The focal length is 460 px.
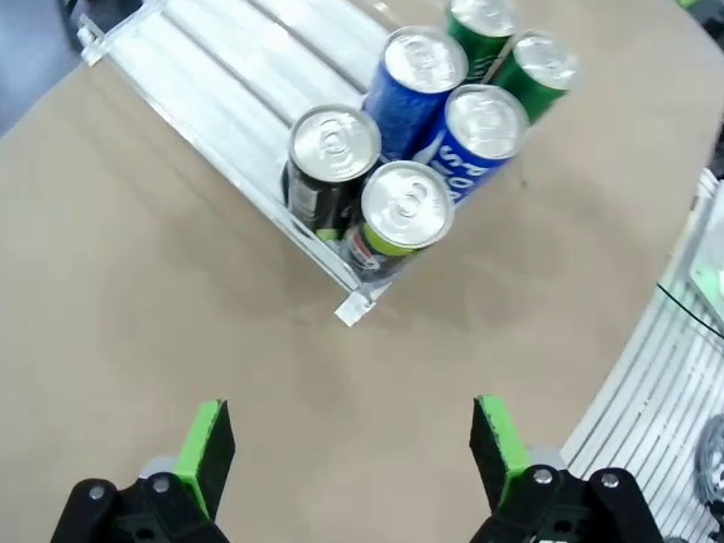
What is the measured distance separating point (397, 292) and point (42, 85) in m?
1.609

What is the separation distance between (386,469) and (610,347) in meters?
0.244

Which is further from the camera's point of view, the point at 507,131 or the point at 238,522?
the point at 238,522

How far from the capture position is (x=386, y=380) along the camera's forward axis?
0.355m

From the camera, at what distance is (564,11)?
0.476 metres

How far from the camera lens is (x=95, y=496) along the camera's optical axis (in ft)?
0.278

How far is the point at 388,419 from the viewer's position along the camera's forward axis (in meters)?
0.350

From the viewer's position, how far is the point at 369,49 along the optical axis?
1.334 feet

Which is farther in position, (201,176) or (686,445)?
(686,445)

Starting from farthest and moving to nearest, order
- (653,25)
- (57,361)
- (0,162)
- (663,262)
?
(653,25), (663,262), (0,162), (57,361)

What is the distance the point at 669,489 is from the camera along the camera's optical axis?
20.36 inches

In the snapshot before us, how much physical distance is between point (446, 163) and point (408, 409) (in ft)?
0.644

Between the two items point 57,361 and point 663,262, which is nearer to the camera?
point 57,361

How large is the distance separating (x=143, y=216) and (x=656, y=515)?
760 mm

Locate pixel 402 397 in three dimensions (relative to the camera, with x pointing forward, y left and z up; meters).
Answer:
(0.355, -0.033, -0.101)

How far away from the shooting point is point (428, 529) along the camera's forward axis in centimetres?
33.6

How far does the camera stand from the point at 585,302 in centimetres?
39.9

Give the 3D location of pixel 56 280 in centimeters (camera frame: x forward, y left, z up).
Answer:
(32.4, 25.8, -0.9)

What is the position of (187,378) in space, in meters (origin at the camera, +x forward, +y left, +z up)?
(0.330, 0.135, -0.084)

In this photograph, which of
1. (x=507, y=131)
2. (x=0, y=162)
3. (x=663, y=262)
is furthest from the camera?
(x=663, y=262)

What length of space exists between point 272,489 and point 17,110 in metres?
1.624

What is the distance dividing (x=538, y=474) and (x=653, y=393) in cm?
60.1

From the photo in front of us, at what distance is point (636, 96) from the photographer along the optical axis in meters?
0.469
